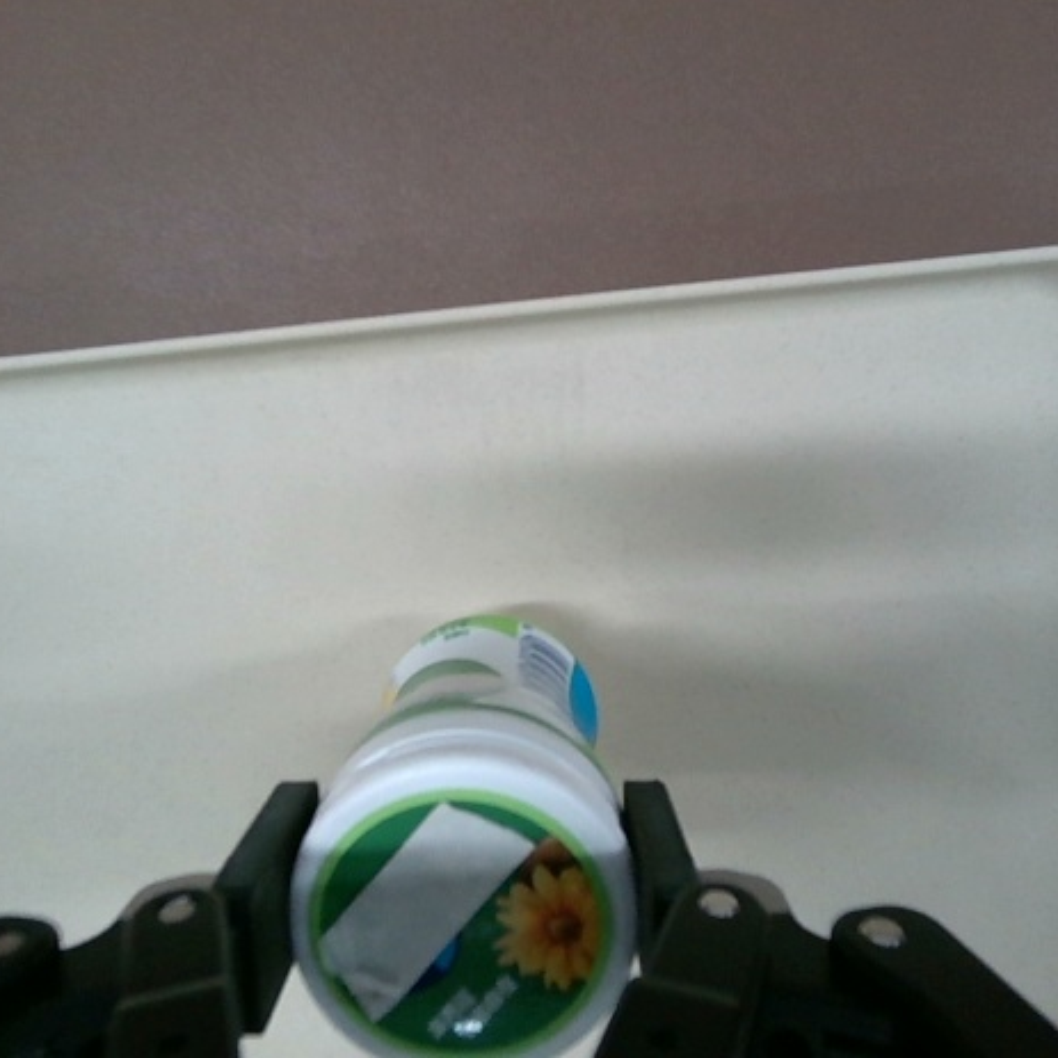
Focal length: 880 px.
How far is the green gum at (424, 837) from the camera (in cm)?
13.1
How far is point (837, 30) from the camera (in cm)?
21.7
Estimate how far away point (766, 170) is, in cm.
22.3
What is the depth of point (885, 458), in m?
0.23
